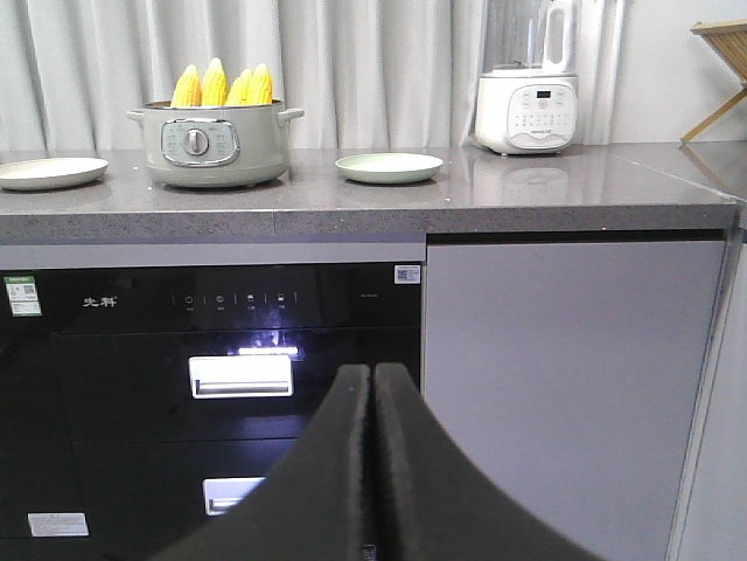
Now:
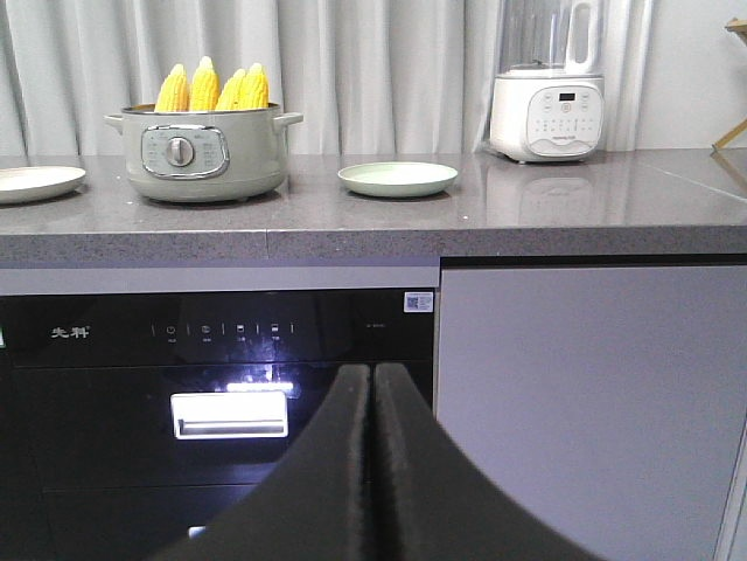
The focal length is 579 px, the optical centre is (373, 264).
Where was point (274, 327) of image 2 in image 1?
[280, 297]
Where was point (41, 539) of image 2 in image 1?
[69, 492]
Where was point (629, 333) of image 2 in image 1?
[593, 301]
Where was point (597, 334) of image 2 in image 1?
[564, 302]
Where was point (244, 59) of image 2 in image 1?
[249, 59]
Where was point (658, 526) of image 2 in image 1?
[624, 477]
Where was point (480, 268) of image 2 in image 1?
[461, 243]
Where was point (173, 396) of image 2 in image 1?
[190, 359]
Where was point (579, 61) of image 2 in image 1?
[555, 61]
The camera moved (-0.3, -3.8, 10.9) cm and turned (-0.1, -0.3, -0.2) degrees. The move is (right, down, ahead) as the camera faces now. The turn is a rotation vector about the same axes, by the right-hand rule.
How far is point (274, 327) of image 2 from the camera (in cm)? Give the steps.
Match in image 1: (280, 297)
Lens distortion: small
Corrected for the turn = (280, 297) rotated by (0.1, 0.3, 0.2) degrees = (283, 296)
Disparity in y = 296 − 327 = -31 px
Pixels from centre = 296 − 264 = 32 px
Depth = (focal length × move down − pixels from centre × move ahead) / disparity = (579 × (-3.8) − 32 × 10.9) / (-31) = (-2200.2 − 348.8) / (-31) = -2549 / (-31) = 82.2 cm
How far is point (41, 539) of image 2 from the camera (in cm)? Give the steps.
Match in image 1: (69, 492)
Lens distortion: small
Corrected for the turn = (69, 492) rotated by (0.1, 0.3, 0.2) degrees = (72, 489)
Disparity in y = 489 − 539 = -50 px
Pixels from centre = 489 − 264 = 225 px
Depth = (focal length × move down − pixels from centre × move ahead) / disparity = (579 × (-3.8) − 225 × 10.9) / (-50) = (-2200.2 − 2452.5) / (-50) = -4652.7 / (-50) = 93.1 cm
